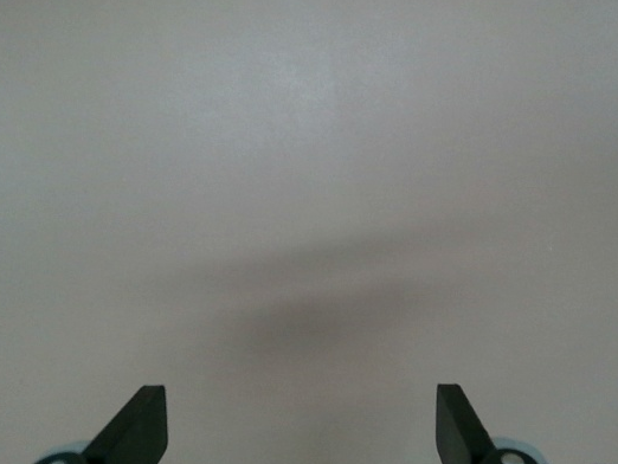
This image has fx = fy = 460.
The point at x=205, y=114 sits 54.4 cm from the camera.
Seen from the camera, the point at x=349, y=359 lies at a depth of 59.8 cm.
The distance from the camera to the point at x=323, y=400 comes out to 60.7 cm.
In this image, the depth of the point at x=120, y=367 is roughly 59.9 cm.
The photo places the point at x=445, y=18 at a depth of 52.4 cm.
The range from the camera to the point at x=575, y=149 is 55.1 cm.
